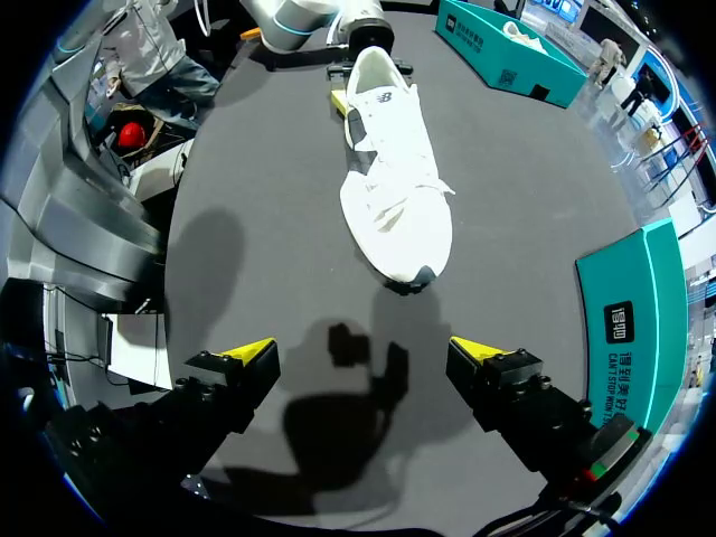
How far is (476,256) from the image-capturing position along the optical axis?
0.26 meters

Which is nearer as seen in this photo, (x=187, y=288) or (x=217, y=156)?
(x=187, y=288)

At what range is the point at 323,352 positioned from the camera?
9.30 inches

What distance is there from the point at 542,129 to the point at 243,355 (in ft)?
1.92

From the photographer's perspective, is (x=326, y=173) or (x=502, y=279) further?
(x=326, y=173)

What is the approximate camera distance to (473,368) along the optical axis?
0.259 ft

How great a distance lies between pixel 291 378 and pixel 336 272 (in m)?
0.13

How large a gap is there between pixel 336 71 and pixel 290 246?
28.2 centimetres

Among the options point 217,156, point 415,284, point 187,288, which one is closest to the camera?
point 415,284

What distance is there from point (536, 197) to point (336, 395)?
38.8 centimetres

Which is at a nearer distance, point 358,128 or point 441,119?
point 358,128

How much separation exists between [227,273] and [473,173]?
14.01 inches

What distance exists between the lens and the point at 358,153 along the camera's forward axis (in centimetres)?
25.1

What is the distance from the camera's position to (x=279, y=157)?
1.013 ft

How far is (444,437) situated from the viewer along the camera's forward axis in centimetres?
20.2

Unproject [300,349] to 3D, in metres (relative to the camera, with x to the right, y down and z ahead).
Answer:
(-0.065, 0.099, 0.237)

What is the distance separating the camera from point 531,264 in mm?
257

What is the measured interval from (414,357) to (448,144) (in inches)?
11.62

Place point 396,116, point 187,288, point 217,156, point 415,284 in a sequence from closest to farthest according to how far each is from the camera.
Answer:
point 415,284 < point 396,116 < point 187,288 < point 217,156

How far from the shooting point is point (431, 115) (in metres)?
0.33

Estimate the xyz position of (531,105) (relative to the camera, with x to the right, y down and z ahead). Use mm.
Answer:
(399, -355, 356)

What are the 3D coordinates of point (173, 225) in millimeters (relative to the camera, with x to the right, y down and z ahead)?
(-293, -51, 285)

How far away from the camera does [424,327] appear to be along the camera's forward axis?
242 millimetres
